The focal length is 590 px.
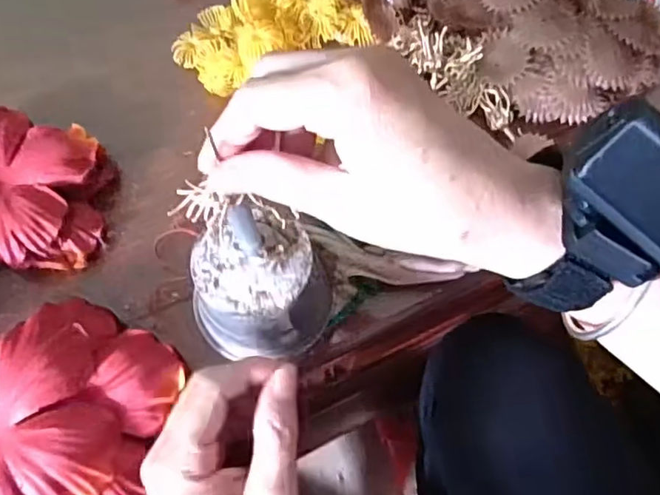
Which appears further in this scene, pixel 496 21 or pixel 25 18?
pixel 25 18

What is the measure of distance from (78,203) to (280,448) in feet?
0.752

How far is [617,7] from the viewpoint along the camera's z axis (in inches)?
17.61

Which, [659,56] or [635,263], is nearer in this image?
[635,263]

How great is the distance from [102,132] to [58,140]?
0.289 meters

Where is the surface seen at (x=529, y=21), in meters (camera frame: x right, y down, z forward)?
(0.149, -0.168, 0.433)

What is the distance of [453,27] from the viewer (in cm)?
45.6

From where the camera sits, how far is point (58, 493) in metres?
0.315

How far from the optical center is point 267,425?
286mm

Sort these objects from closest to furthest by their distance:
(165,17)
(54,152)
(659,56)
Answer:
1. (54,152)
2. (659,56)
3. (165,17)

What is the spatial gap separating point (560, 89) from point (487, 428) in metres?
0.256

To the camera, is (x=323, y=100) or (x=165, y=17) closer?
(x=323, y=100)

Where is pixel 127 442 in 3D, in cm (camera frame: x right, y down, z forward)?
(-11.8, 11.4, 34.7)

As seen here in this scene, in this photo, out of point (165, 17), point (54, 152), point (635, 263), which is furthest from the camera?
point (165, 17)

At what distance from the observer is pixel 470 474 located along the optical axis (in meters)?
0.440

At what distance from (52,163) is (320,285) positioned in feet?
0.668

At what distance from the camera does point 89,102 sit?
2.164ft

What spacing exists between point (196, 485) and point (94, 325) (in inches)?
5.43

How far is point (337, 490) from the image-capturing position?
2.731ft

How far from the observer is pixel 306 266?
0.326 meters

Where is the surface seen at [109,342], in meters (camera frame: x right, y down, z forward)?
(-0.133, 0.057, 0.356)

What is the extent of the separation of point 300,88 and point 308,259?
0.447 feet

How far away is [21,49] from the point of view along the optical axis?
1.975ft
